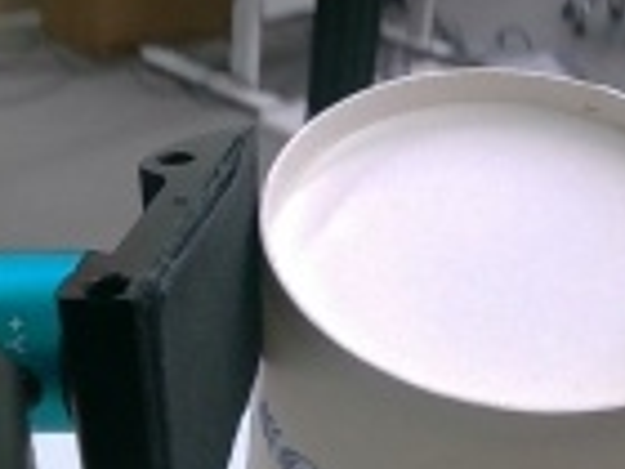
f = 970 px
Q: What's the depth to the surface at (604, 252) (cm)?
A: 9.3
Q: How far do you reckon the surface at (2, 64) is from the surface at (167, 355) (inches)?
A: 104.0
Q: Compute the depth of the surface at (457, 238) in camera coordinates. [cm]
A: 9.5
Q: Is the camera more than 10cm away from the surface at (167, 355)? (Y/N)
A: N
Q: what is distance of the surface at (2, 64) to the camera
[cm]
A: 256.3
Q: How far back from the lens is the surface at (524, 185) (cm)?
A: 10.0
